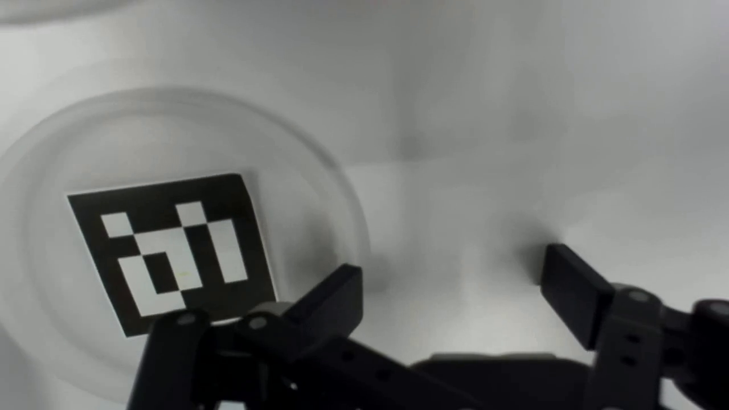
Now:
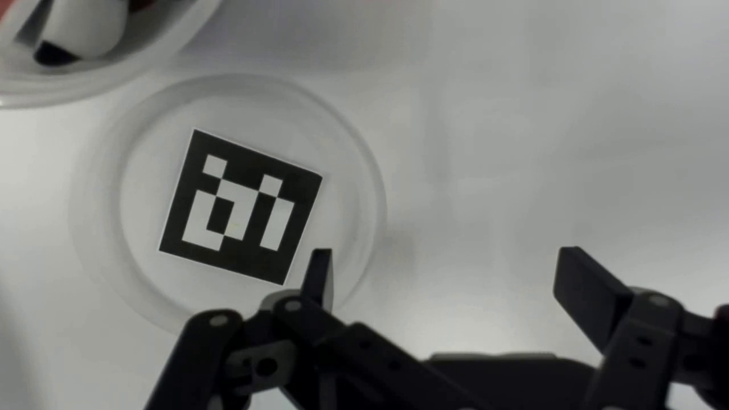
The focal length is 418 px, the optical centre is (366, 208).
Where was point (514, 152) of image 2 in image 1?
[650, 133]
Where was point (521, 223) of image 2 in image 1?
[642, 224]
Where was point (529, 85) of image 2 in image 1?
[687, 43]
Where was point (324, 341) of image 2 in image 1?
on the gripper
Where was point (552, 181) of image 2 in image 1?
[691, 174]
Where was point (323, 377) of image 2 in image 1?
on the gripper
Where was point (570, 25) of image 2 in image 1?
out of view
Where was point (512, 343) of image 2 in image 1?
hidden
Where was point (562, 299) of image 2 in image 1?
on the gripper
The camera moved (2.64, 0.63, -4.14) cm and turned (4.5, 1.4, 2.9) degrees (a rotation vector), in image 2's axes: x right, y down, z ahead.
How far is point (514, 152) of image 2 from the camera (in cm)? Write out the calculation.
Same point in image 1: (650, 133)
Lens distortion: small
Corrected for the turn = (650, 133) rotated by (-4.5, -1.4, -2.9) degrees = (629, 154)
Parallax in x = 629 - 514 = 115 px
Pixels from centre = 629 - 366 = 263 px
Depth = (focal length * move right - pixels from centre * move ahead) / parallax = (418 * 2.64 - 263 * (-4.14)) / 115 = (1103.52 - (-1088.82)) / 115 = 2192.34 / 115 = 19.1 cm
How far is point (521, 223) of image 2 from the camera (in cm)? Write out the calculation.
Same point in image 1: (642, 224)
Lens distortion: small
Corrected for the turn = (642, 224) rotated by (-4.5, -1.4, -2.9) degrees = (630, 243)
Parallax in x = 630 - 521 = 109 px
Pixels from centre = 630 - 366 = 264 px
Depth = (focal length * move right - pixels from centre * move ahead) / parallax = (418 * 2.64 - 264 * (-4.14)) / 109 = (1103.52 - (-1092.96)) / 109 = 2196.48 / 109 = 20.2 cm
